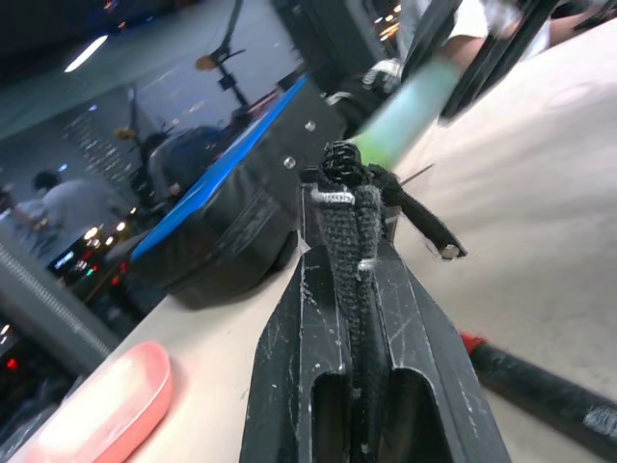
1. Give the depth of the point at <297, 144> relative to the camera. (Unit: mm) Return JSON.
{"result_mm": 483}
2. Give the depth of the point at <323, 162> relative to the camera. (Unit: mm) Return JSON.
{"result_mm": 81}
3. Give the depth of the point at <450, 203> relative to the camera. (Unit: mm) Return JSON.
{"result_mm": 340}
